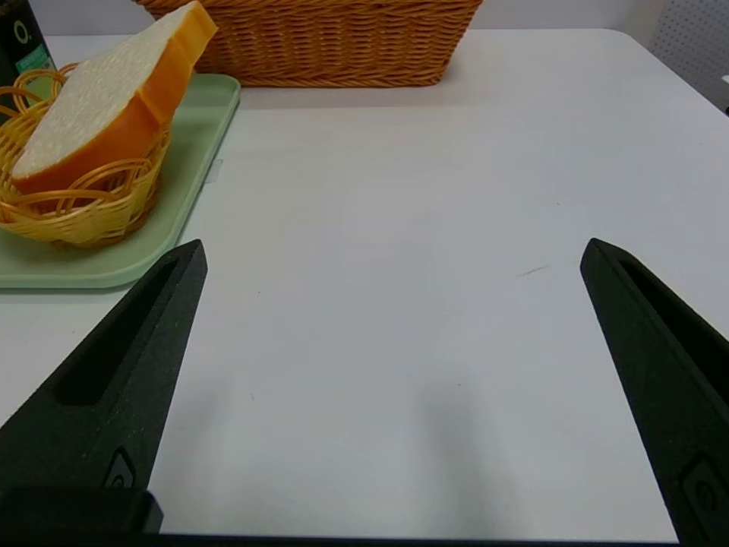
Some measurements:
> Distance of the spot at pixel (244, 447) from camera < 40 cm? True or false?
true
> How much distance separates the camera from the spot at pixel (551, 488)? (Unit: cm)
~17.7 cm
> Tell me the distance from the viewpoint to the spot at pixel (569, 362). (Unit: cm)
~22.0 cm
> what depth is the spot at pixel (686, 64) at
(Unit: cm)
~131.1 cm
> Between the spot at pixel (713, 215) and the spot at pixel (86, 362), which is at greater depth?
the spot at pixel (713, 215)
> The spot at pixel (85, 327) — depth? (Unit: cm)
~23.3 cm
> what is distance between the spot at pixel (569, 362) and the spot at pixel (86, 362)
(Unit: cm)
~19.6 cm
